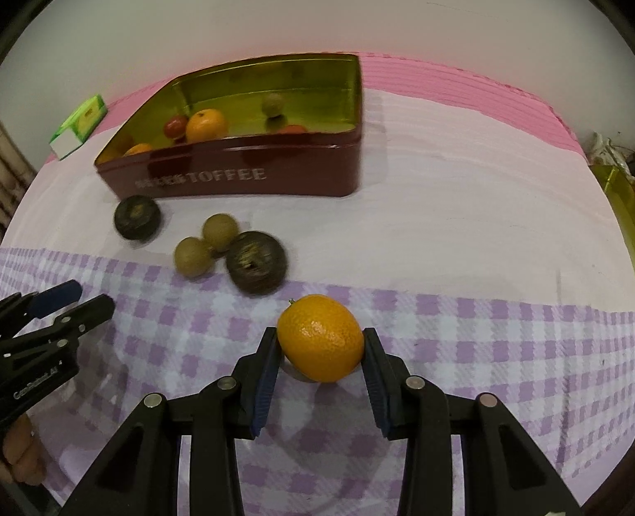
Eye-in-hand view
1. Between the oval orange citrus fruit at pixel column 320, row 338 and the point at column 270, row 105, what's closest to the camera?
the oval orange citrus fruit at pixel column 320, row 338
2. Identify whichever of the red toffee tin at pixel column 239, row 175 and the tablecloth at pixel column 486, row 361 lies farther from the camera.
the red toffee tin
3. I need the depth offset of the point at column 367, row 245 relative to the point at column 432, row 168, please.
-29 millimetres
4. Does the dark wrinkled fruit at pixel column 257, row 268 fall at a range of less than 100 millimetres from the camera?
no
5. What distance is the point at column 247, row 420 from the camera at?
63 millimetres
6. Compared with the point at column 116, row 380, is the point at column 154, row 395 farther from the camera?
no
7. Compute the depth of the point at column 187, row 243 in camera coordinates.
137 millimetres
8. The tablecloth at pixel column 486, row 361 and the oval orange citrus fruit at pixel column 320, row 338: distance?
102 millimetres
